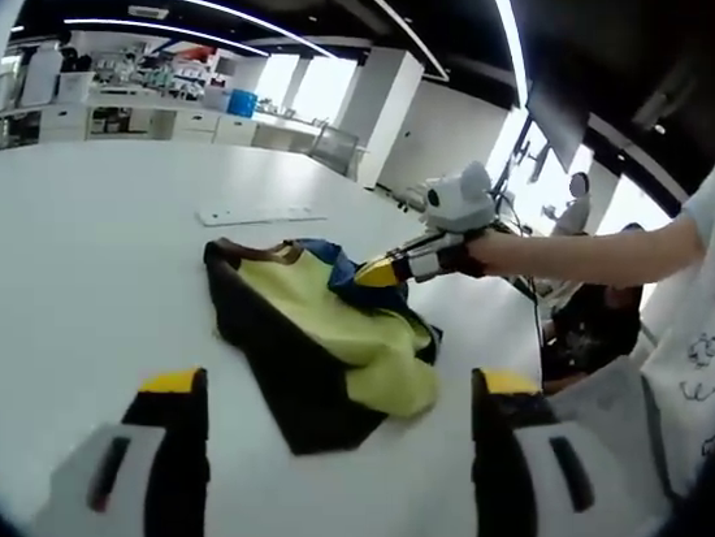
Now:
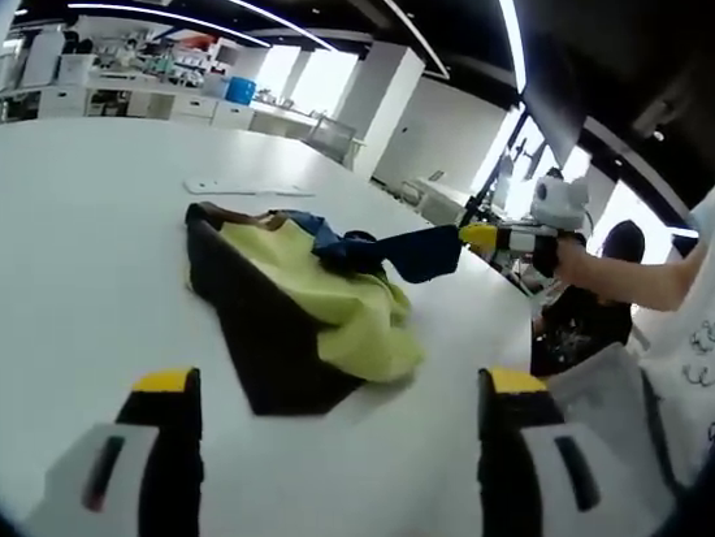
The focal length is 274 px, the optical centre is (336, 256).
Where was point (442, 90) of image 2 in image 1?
[442, 92]
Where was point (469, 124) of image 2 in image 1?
[471, 125]
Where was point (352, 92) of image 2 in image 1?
[353, 99]
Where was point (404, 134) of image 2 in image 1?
[407, 139]
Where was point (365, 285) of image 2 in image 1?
[386, 319]
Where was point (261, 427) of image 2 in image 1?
[301, 465]
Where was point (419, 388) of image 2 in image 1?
[437, 415]
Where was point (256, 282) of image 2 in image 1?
[284, 329]
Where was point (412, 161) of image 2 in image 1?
[416, 166]
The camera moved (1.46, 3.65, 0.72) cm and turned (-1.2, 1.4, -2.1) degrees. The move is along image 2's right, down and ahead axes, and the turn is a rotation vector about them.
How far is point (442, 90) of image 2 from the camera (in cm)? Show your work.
In image 1: (442, 92)
Lens distortion: too large to triangulate
Depth ≈ 439.2 cm
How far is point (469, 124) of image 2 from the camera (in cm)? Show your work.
In image 1: (471, 125)
Lens distortion: too large to triangulate
Depth ≈ 426.4 cm
